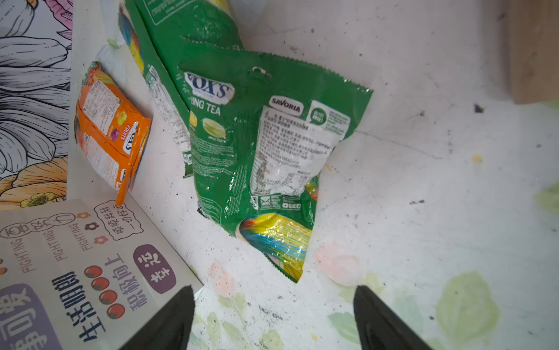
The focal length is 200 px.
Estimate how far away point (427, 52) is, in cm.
11.7
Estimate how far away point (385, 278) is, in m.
0.156
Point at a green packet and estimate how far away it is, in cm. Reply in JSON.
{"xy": [274, 110], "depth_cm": 12.5}
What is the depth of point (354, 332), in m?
0.179
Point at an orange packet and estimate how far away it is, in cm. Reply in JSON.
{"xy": [111, 125], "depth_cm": 25.5}
